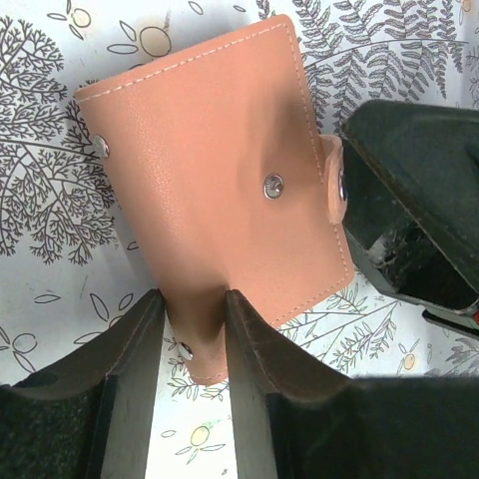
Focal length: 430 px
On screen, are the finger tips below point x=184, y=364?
No.

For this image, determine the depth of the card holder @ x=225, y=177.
Roughly 0.136 metres.

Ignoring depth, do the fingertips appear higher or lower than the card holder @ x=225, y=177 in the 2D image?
In the 2D image, the fingertips appear lower than the card holder @ x=225, y=177.

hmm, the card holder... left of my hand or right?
Right, that's it.

